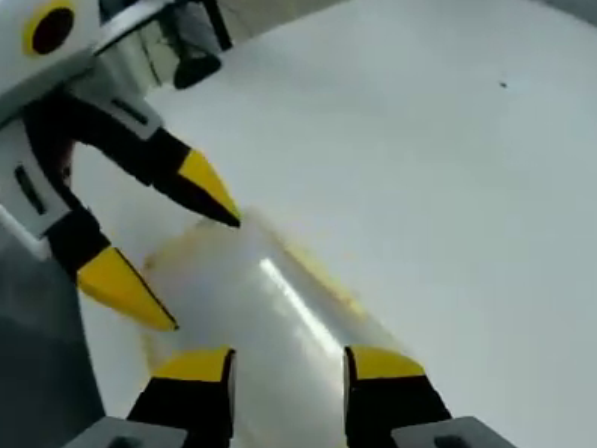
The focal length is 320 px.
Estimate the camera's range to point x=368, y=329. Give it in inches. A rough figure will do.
9
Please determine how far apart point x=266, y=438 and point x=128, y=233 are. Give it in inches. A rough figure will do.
10
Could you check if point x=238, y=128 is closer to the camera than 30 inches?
Yes
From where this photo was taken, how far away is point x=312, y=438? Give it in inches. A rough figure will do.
7
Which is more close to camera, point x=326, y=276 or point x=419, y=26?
point x=326, y=276
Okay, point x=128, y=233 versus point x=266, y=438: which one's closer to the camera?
point x=266, y=438
